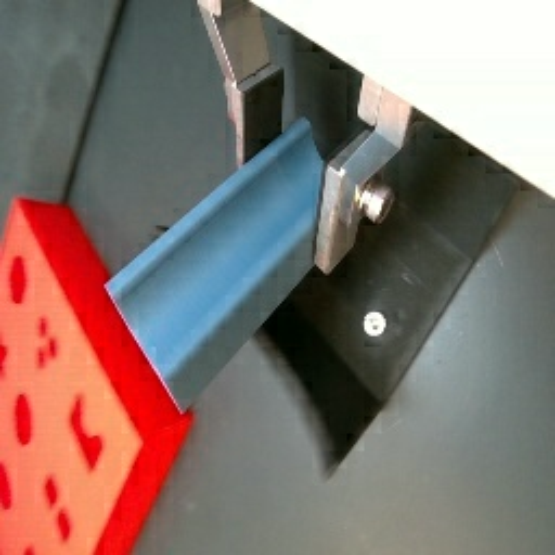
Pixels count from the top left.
Could you tell me how far apart the spot at pixel column 367, row 350 and the spot at pixel column 181, row 289 really are? -> 109 millimeters.
What's the extra depth of the spot at pixel column 89, row 183 beyond the spot at pixel column 328, row 328? -> 140 millimeters.
Tell me the distance between the camera and the spot at pixel column 432, row 295. -> 166 millimeters.
Which one is less deep in the scene, the spot at pixel column 540, row 506 or the spot at pixel column 181, row 289? -> The spot at pixel column 181, row 289.
how far away is the spot at pixel column 367, row 350 from the camera in this shot -> 183 millimeters.
